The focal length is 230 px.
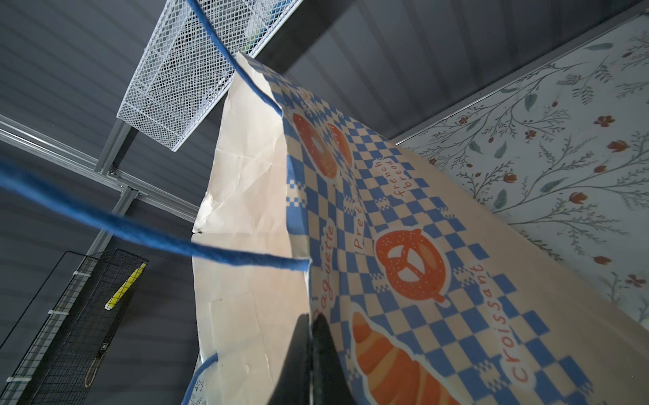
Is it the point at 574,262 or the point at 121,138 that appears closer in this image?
the point at 574,262

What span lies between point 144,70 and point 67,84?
0.323 metres

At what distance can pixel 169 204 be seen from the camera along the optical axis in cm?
83.6

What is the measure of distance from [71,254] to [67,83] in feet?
1.369

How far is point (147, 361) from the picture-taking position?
2.191 feet

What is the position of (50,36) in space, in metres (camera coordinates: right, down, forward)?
(-0.494, -0.284, 0.427)

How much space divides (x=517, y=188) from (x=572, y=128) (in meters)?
0.103

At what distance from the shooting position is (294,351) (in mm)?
72

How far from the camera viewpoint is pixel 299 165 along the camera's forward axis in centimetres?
10.6

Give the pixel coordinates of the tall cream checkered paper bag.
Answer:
(404, 210)

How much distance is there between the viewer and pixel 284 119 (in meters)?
0.119

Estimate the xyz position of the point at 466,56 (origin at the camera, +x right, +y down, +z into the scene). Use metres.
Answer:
(0.284, -0.242, 0.417)

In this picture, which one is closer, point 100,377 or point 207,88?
point 207,88

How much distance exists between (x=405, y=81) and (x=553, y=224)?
0.328m

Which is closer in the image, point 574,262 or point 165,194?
point 574,262

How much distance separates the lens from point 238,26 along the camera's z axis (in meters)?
0.331

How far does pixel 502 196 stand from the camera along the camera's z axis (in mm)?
342

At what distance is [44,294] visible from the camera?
1.841 feet
